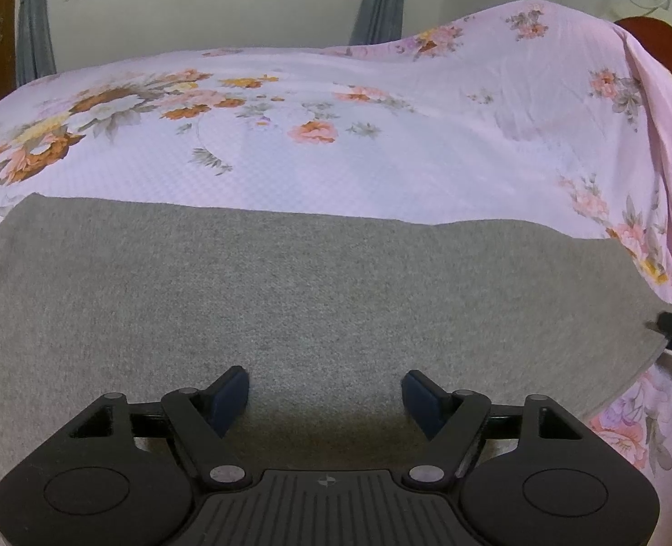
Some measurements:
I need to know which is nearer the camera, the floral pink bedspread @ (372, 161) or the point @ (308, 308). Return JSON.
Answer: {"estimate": "point @ (308, 308)"}
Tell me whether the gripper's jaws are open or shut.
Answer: The gripper's jaws are open.
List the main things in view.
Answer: Grey cloth, floral bedspread, grey curtains, wall, black gripper
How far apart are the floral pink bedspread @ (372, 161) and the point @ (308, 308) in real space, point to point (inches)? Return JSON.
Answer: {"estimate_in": 8.4}
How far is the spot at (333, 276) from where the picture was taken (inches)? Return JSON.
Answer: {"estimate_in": 7.6}
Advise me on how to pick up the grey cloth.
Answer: Pinch the cloth gently at an edge or corner and lift it slowly so it doesn't bunch up.
